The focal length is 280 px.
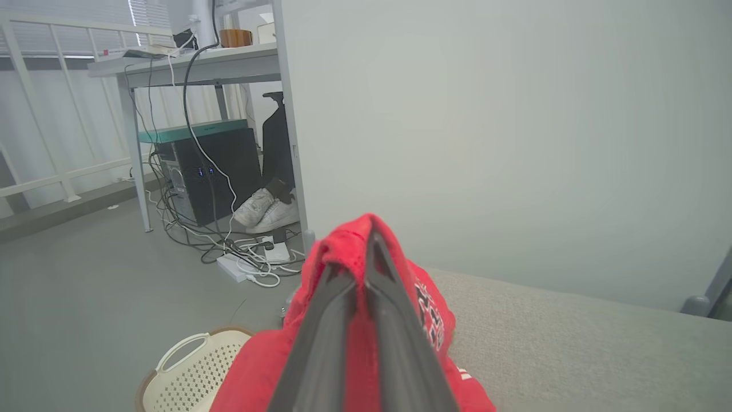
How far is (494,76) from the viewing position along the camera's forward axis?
1.803 feet

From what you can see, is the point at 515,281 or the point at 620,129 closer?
the point at 620,129

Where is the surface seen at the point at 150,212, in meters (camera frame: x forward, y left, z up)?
(1.539, 1.207, 0.041)

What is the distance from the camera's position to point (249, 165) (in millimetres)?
1530

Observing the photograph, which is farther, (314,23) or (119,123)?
(119,123)

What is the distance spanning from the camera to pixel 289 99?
0.719 meters

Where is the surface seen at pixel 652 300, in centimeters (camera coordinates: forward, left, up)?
(59.3, -63.0, -17.8)

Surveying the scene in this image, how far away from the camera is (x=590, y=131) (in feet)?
1.726

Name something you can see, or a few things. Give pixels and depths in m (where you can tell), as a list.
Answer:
- red cloth (343,251)
- cream perforated basket (189,371): 0.599 m
- computer case (211,166): 1.372 m

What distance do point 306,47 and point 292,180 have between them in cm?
74.4

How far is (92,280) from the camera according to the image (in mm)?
1080

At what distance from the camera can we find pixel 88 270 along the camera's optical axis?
3.727 ft

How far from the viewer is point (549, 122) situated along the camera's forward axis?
545mm

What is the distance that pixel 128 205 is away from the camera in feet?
5.796

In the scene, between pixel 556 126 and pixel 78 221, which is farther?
pixel 78 221

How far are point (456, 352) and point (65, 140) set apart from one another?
2345 mm

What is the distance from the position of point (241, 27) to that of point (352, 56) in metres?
0.496

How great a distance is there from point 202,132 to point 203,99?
3.290 ft
